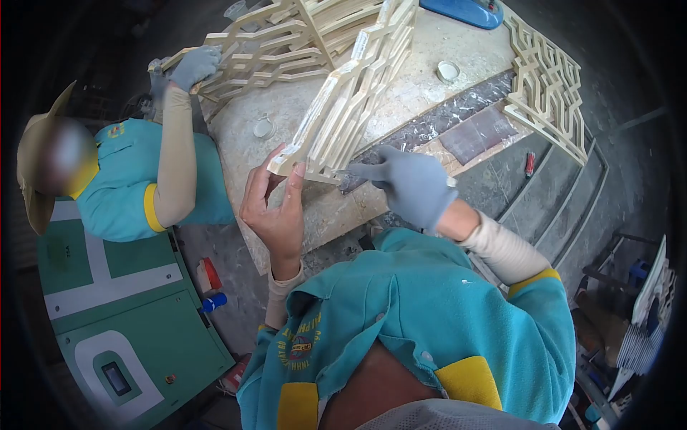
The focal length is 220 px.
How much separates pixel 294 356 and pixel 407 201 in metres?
0.22

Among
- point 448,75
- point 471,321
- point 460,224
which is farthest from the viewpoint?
point 448,75

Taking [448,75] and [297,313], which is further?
[448,75]

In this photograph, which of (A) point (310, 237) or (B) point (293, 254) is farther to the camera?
(A) point (310, 237)

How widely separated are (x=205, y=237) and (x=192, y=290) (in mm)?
509

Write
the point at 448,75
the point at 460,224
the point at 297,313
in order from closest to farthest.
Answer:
the point at 460,224, the point at 297,313, the point at 448,75

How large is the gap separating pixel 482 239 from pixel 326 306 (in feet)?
0.66

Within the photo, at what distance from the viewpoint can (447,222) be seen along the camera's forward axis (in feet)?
0.77

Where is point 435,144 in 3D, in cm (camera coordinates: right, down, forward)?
(21.3, -18.2, 48.3)

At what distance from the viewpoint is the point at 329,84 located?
22.3 cm

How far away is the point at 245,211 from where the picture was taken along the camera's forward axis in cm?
22.5

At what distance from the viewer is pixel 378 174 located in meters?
0.28

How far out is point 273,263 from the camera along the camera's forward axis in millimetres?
284

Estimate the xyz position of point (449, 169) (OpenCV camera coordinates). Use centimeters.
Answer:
(23.4, -11.5, 46.5)

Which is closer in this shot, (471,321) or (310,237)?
(471,321)

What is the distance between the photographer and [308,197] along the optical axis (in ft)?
1.91

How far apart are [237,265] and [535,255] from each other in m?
1.92

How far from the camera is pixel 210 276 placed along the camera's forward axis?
1.61 meters

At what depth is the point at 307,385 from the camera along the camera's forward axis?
14.0cm

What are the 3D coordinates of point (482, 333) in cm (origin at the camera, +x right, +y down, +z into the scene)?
(12.7, 10.8, 15.9)

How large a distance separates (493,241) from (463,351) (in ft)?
0.48

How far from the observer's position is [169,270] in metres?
1.38

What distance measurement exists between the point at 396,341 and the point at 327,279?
13.1 cm
